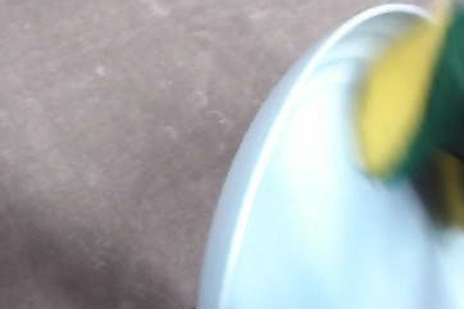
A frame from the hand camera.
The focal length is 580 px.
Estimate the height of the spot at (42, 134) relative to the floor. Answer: 0.0 inches.
